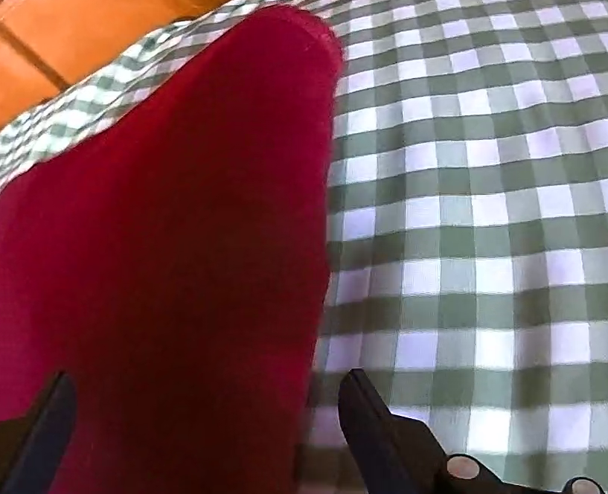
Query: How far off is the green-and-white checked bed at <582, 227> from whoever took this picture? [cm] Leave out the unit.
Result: 15.6
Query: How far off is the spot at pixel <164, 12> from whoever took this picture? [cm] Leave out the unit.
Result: 45.3
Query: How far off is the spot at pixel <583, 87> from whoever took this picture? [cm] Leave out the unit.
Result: 18.0
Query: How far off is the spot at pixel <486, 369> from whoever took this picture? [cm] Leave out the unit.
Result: 14.7
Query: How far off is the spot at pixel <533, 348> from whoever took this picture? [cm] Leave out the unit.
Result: 14.4
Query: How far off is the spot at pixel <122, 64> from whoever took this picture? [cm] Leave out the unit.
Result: 41.5
